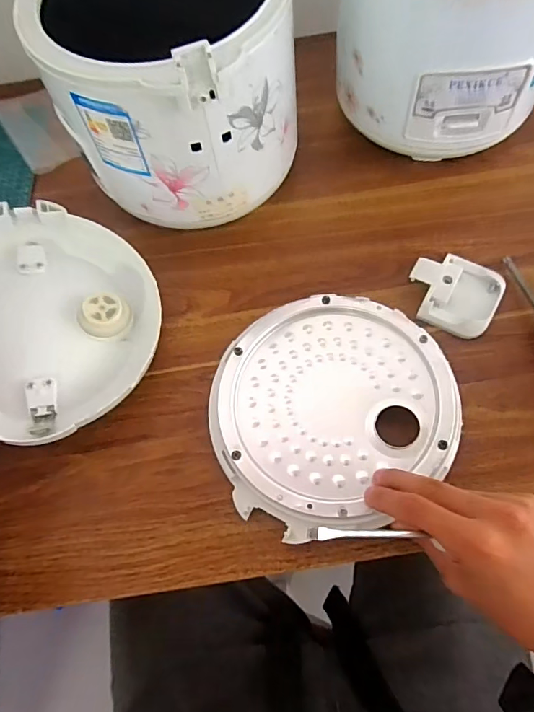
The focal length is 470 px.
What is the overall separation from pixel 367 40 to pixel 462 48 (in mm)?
80

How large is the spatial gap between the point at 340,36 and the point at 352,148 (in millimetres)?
99

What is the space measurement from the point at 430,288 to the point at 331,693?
0.380m

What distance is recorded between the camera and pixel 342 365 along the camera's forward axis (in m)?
0.384

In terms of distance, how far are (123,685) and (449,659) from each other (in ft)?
1.061

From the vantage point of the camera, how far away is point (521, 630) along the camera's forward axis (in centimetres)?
25.5

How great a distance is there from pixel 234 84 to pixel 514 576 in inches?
14.18

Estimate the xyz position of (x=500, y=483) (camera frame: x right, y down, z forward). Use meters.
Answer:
(0.178, 0.097, 0.349)

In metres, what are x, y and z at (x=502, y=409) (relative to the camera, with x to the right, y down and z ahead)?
(0.193, 0.044, 0.375)

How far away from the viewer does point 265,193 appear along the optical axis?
450 mm

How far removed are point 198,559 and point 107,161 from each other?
0.327 metres

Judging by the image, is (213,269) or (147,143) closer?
(147,143)

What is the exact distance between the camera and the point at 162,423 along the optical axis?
1.313 feet

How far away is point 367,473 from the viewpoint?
0.341 m

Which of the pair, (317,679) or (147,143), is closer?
(147,143)

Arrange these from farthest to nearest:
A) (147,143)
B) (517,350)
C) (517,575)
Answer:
(517,350), (147,143), (517,575)

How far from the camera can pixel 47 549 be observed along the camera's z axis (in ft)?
1.203

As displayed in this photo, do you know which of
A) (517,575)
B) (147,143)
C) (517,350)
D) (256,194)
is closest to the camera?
(517,575)

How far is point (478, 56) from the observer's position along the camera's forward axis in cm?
38.8

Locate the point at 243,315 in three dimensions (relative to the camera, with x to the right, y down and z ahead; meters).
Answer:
(-0.021, -0.038, 0.436)

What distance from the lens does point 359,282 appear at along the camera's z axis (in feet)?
1.429

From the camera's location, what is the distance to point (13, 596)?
1.174 feet

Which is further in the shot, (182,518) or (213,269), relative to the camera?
(213,269)
